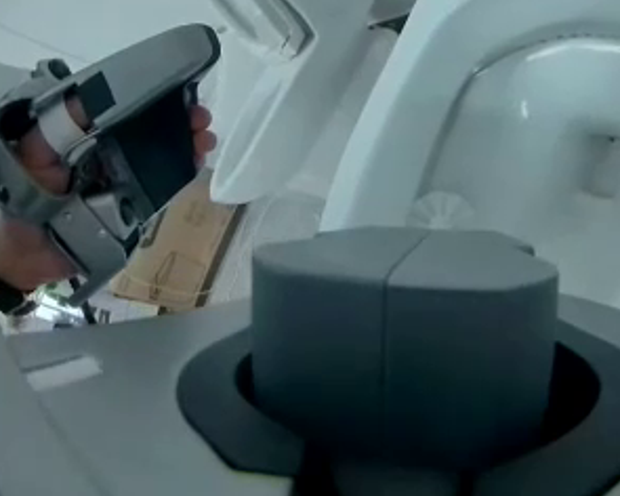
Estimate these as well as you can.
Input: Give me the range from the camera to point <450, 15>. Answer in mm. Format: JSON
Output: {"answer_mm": 244}
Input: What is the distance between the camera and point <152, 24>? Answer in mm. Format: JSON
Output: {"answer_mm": 1706}
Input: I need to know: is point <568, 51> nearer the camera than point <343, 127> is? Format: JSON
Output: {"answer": true}
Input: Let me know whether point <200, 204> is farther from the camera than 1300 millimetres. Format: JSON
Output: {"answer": true}
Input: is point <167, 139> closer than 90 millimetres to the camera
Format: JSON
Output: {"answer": false}
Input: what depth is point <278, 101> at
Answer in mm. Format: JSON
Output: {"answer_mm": 735}
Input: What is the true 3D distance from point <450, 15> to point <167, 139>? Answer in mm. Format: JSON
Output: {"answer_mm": 290}
